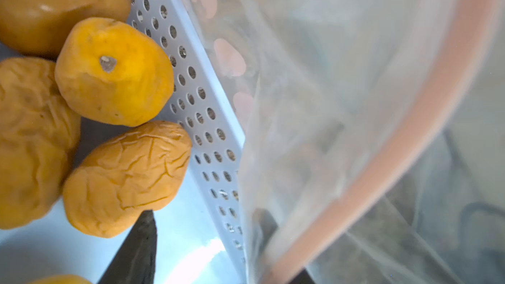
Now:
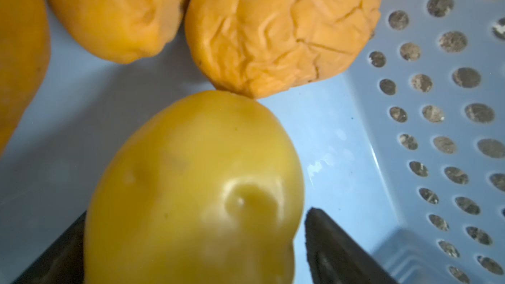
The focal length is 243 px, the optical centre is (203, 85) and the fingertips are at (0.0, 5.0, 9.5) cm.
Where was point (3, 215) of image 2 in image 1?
out of view
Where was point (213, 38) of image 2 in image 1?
[76, 213]
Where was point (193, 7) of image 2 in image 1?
[63, 195]
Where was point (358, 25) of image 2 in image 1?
[166, 181]
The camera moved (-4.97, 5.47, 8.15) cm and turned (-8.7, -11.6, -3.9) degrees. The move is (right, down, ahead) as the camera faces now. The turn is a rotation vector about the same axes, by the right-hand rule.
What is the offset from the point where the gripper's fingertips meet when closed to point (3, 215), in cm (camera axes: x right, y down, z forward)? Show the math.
In image 1: out of view, so can't triangulate
Estimated depth ≈ 9.1 cm
Right of the camera ≈ -7.5 cm
Down from the camera ≈ 4.6 cm
Offset = (right, down, depth) − fingertips = (-7.5, 4.6, 9.1) − (0.0, 5.0, 9.5) = (-7.5, -0.4, -0.4) cm
If I closed now, would that point be between the fingertips? no
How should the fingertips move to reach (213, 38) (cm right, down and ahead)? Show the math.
In image 1: (76, 213)
Lens distortion: small, but non-square pixels can throw off triangulation
Estimated depth ≈ 8.0 cm
Right of the camera ≈ 0.3 cm
Down from the camera ≈ -1.4 cm
Offset = (right, down, depth) − fingertips = (0.3, -1.4, 8.0) − (0.0, 5.0, 9.5) = (0.3, -6.4, -1.5) cm
If I closed now, would that point be between the fingertips? no
